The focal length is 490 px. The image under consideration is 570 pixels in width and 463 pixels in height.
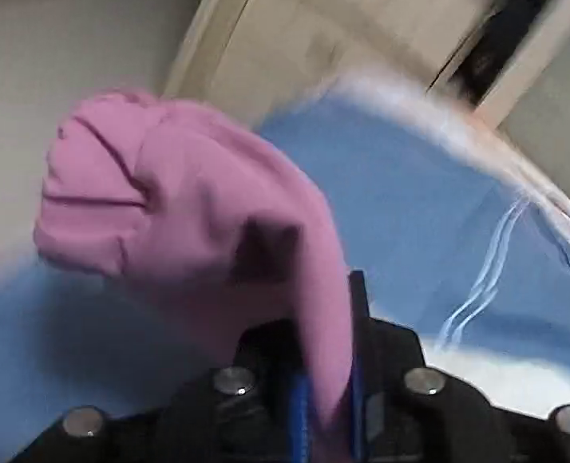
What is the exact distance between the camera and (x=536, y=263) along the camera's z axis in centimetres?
51.1

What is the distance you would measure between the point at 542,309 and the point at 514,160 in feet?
1.41

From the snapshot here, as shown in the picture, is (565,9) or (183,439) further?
(565,9)

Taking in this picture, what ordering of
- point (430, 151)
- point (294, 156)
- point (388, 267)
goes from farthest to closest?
point (430, 151)
point (294, 156)
point (388, 267)

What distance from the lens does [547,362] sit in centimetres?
38.4

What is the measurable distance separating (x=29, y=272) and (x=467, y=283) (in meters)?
0.35

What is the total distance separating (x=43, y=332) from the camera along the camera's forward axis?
241 mm

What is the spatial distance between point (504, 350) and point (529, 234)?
0.797 ft

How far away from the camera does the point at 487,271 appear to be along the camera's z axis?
1.476 feet

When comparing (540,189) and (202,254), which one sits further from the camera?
(540,189)

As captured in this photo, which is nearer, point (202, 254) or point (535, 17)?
point (202, 254)

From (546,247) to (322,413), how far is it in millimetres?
568

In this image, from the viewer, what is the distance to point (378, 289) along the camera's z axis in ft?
1.20

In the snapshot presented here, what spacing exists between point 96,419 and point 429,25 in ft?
3.11

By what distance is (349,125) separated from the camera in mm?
546

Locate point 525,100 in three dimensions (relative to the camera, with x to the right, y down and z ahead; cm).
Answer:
(43.9, -23.0, 79.5)

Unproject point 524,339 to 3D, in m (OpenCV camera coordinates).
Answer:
(0.209, 0.103, 0.393)

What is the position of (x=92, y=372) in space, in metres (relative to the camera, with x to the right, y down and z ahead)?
(-0.101, 0.076, 0.237)

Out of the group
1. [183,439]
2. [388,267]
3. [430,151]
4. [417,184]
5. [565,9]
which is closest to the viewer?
[183,439]

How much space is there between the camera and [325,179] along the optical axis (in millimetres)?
439

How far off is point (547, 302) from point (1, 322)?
0.48m

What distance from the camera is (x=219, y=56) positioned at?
3.618 ft

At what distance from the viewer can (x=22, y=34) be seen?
1.32 metres
